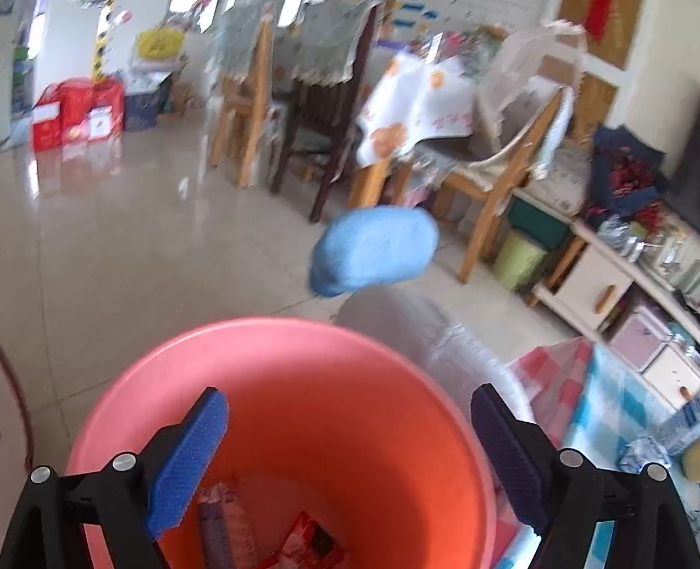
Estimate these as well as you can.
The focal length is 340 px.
1. In three-dimensional space, how far apart are pixel x=134, y=315 and the grey-white carton at x=225, y=546?
76.1 cm
2. Give me the depth of the red sachet at x=295, y=563.
22.7 cm
3. What is the depth separation between the grey-white carton at x=225, y=546 and pixel x=560, y=386, the farther of the two?
12.2 cm
4. From this vantage point, how far off is pixel x=177, y=170?
157.1 cm
5. How far does the camera sit from pixel x=557, y=150?
123.9 cm
6. Checking: how far is pixel x=477, y=535 from my camera right now?
12.7 cm
7. In three-dimensional space, how far apart are pixel x=557, y=150 and the red sachet at x=295, y=563?
166.1 cm
8. Is pixel x=134, y=315 nearer the camera than pixel x=576, y=201 is? (yes/no)
yes
